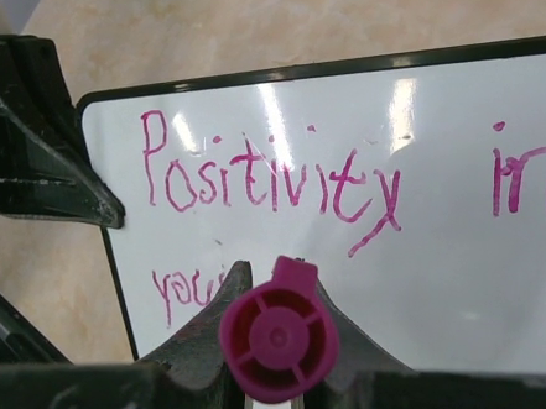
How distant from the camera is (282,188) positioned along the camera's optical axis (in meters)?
0.22

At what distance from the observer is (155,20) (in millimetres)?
523

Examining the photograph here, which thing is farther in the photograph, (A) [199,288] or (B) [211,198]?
(A) [199,288]

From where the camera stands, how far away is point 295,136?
207 millimetres

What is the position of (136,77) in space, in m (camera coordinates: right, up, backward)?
(-0.140, 0.132, -0.505)

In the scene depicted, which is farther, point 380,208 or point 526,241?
point 380,208

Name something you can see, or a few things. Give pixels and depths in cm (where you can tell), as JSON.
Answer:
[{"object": "pink marker", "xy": [279, 340]}, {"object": "writing", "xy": [265, 176], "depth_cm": 22.1}]

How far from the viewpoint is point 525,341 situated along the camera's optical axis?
17.9cm

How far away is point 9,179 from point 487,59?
264mm

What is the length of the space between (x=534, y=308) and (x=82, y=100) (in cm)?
24.3

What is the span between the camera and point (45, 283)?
464 millimetres

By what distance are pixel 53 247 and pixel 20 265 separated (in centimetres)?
4.9

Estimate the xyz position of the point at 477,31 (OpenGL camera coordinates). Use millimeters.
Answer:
(140, 119, -327)

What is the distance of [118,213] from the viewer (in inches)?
11.02

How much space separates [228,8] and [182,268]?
0.30 metres

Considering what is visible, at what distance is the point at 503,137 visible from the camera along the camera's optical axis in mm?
163

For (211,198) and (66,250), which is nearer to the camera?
(211,198)

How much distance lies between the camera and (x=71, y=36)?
1.968 ft
